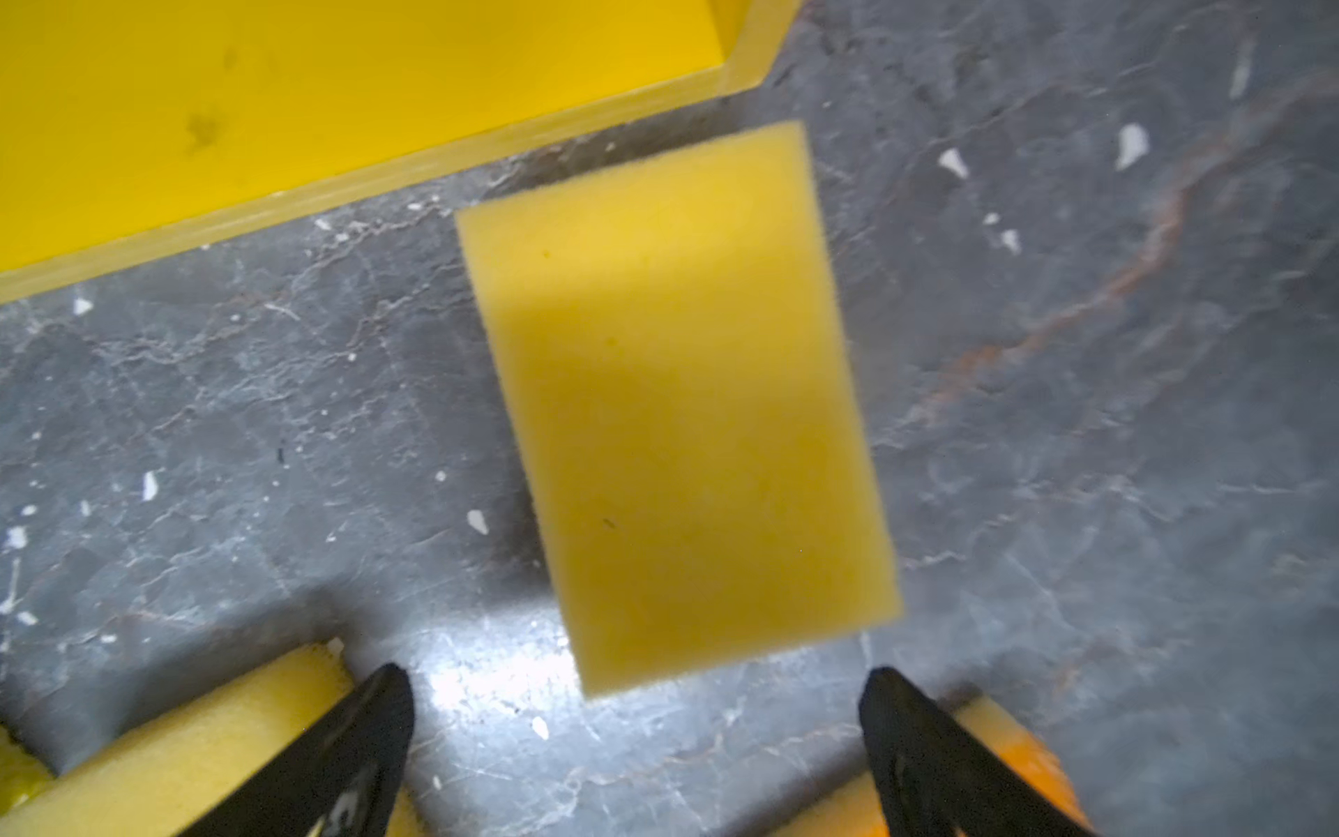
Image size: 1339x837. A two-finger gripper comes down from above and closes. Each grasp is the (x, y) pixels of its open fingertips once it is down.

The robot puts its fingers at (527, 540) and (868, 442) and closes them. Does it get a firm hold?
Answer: Yes

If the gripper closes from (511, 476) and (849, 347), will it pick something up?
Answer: Yes

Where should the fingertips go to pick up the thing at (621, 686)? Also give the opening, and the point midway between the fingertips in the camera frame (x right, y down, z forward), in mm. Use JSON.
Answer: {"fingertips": [[504, 460], [855, 363]], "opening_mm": 90, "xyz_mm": [9, -2, 116]}

